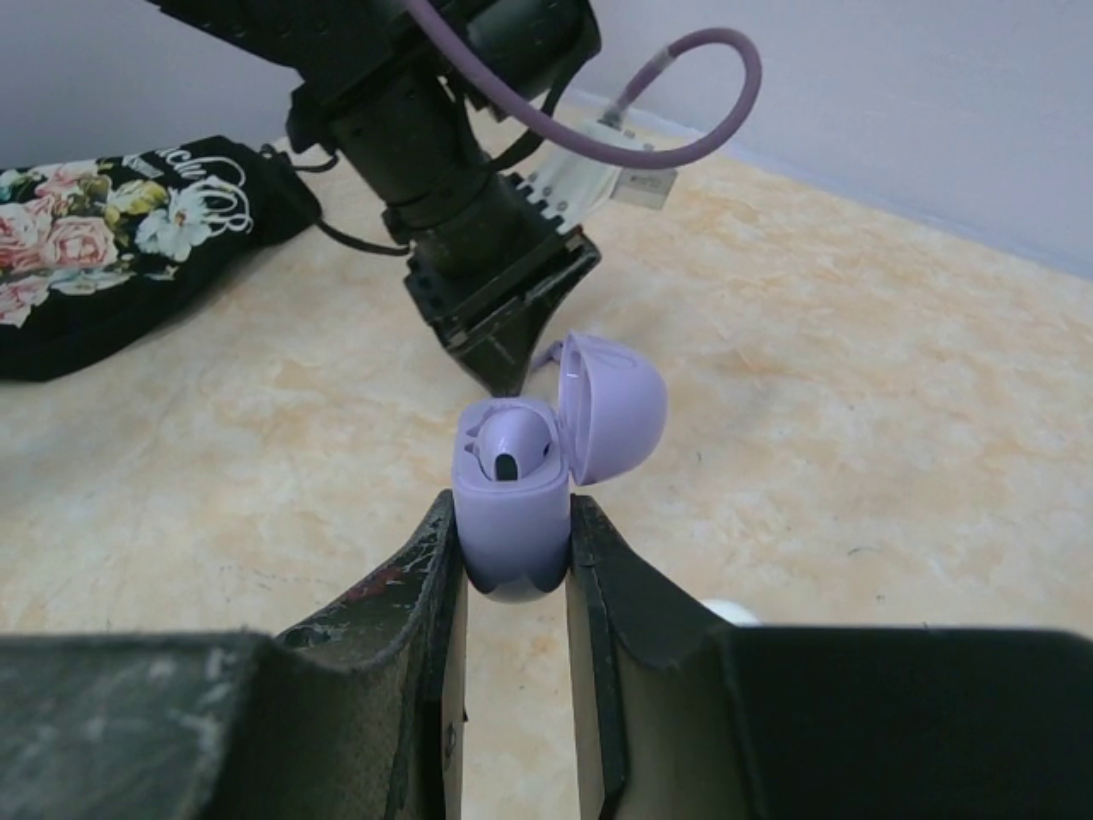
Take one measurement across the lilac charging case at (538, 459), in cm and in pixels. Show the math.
Actual size ~ 4.7 cm
Endpoints: (466, 564), (618, 346)
Apparent size = sqrt((618 - 466)**2 + (564 - 346)**2) = 266 px
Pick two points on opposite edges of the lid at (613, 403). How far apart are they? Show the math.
Actual size ~ 2.5 cm
Endpoints: (613, 342), (613, 477)
Apparent size = 477 - 342 = 135 px
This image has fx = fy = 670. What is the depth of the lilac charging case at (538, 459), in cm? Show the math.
Distance = focal length * actual size / apparent size = 670 * 4.7 / 266 = 11.8 cm
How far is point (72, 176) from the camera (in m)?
0.541
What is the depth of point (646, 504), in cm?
38.6
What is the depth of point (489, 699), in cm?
31.4
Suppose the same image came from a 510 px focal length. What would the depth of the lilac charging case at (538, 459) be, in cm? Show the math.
Distance = focal length * actual size / apparent size = 510 * 4.7 / 266 = 9.0 cm
